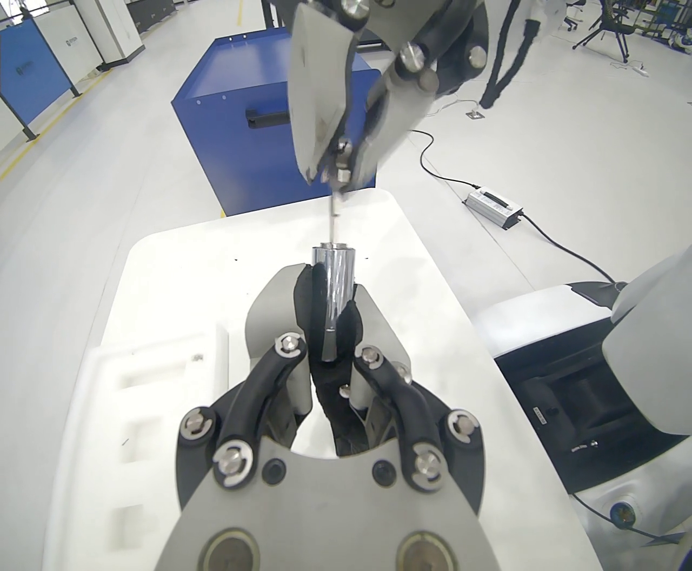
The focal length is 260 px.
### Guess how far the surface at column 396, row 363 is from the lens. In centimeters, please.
8.6 cm

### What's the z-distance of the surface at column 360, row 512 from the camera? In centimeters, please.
5.1 cm

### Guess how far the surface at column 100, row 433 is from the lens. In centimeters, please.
30.8 cm

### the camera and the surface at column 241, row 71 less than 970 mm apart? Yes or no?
yes

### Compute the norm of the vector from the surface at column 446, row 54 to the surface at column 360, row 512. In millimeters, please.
148 mm

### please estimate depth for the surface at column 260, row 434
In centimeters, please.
6.9 cm

